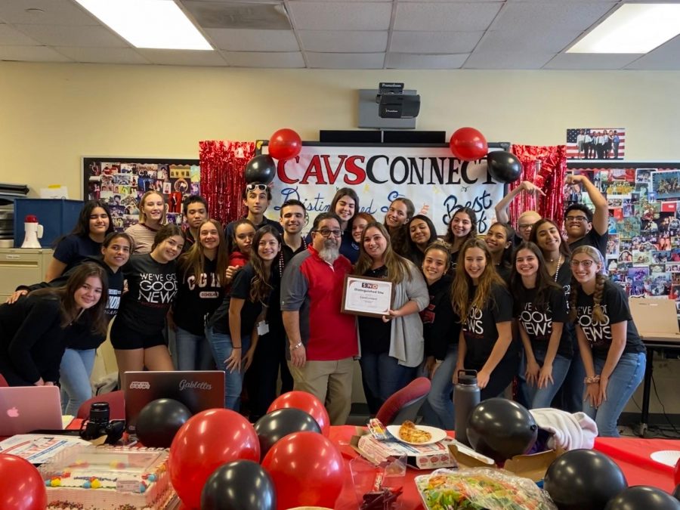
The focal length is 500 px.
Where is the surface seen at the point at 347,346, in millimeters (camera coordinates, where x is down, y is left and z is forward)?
(602, -47, 3312)

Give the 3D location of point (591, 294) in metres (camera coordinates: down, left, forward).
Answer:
(0.25, -1.59, 3.17)

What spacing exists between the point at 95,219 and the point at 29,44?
6.97 feet

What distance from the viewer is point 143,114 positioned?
4.95 meters

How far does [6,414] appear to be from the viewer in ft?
6.12

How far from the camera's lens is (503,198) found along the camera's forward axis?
181 inches

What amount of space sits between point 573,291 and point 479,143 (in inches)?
71.0

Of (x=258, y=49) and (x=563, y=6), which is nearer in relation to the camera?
(x=563, y=6)

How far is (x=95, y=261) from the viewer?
3336 millimetres

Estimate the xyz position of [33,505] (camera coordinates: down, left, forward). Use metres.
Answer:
(0.60, 0.73, 1.20)

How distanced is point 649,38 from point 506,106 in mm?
1243

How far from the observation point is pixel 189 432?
137 cm

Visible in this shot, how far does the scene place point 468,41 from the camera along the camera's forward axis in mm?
4156

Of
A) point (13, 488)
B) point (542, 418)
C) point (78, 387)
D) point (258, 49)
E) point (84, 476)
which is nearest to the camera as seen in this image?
point (13, 488)

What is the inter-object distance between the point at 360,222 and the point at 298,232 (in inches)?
19.0

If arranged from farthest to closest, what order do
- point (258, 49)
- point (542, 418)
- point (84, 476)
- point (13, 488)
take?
point (258, 49) > point (542, 418) > point (84, 476) > point (13, 488)

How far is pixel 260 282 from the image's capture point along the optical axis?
3.42 meters

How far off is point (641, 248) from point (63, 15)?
540cm

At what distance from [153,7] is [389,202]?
2.52m

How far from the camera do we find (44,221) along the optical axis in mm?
4547

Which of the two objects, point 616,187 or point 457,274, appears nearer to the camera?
point 457,274

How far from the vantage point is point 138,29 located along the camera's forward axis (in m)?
4.05

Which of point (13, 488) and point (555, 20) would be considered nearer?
point (13, 488)
